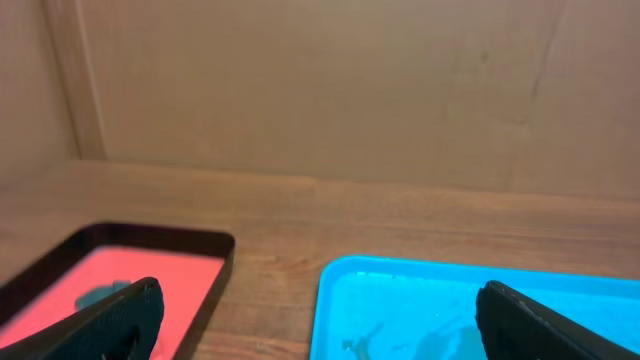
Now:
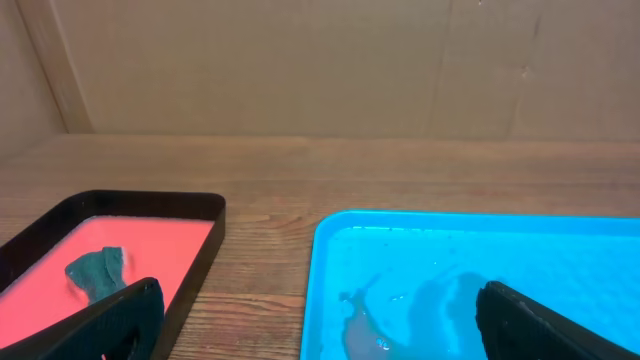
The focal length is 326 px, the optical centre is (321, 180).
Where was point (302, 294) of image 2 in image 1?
[306, 340]
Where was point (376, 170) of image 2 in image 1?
[380, 215]
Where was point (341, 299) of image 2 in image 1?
[344, 347]
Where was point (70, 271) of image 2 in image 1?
[79, 304]
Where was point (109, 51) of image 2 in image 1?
[132, 86]
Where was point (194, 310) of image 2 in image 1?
[199, 351]
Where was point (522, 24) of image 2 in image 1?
[522, 85]
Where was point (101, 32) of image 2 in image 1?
[127, 68]
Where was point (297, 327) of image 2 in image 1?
out of view
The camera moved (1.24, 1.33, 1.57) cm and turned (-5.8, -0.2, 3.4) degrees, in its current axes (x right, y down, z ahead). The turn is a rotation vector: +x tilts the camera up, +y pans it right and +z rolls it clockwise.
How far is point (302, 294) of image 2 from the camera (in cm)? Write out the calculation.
Match in image 1: (306, 340)
Lens distortion: small
Corrected for the turn = (306, 340) rotated by (5.8, 0.2, -3.4) degrees = (316, 301)
Disparity in x = 316 − 302 = 14 px
Pixels from centre = 316 − 321 = -5 px
Depth = (focal length × move right − pixels from centre × move ahead) / disparity = (326 × 1.24 − (-5) × 1.57) / 14 = (404.24 − (-7.85)) / 14 = 412.09 / 14 = 29.4 cm
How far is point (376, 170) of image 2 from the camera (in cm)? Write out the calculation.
Match in image 1: (380, 215)
Lens distortion: small
Corrected for the turn = (380, 215) rotated by (5.8, 0.2, -3.4) degrees = (382, 178)
Disparity in y = 178 − 170 = 8 px, too small to triangulate
Depth by eye ≈ 50.3 cm
